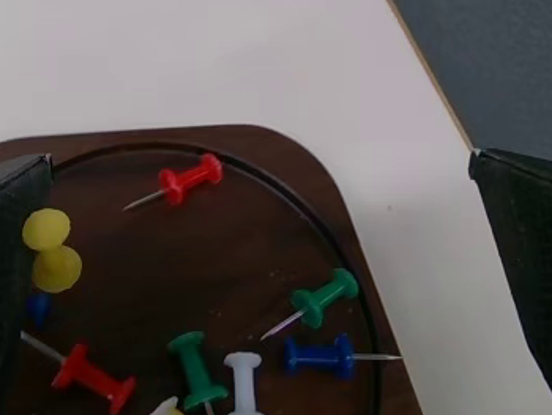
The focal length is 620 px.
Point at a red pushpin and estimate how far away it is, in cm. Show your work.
Position in the image: (174, 186)
Edges: (138, 198), (221, 168)
Span in pixels = √((221 − 138)² + (198 − 168)²) = 88 px
Physical span ≈ 2.3 cm
Depth = focal length × physical span / span in pixels = 620 × 2.3 / 88 = 16.2 cm
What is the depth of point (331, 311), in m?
0.153
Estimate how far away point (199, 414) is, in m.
0.131
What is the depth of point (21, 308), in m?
0.087
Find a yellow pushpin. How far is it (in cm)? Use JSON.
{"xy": [48, 226], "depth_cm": 9.4}
